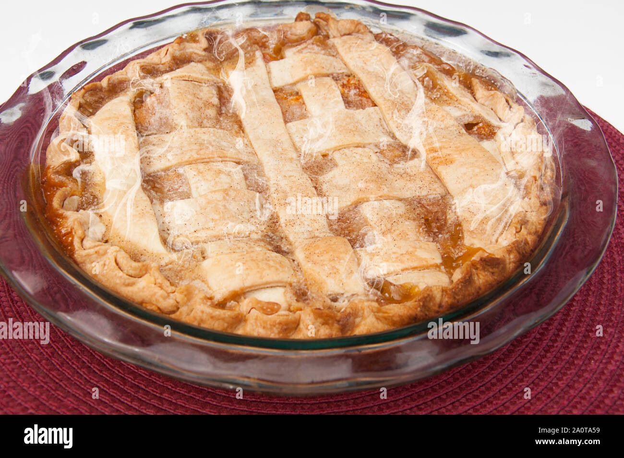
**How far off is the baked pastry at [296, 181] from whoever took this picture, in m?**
~0.416 m

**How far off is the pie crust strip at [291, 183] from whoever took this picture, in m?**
~0.415 m

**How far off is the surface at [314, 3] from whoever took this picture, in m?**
~0.515 m

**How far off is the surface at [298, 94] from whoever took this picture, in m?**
~0.473 m

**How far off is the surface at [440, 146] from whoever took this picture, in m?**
~0.434 m

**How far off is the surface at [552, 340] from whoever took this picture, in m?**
~0.387 m

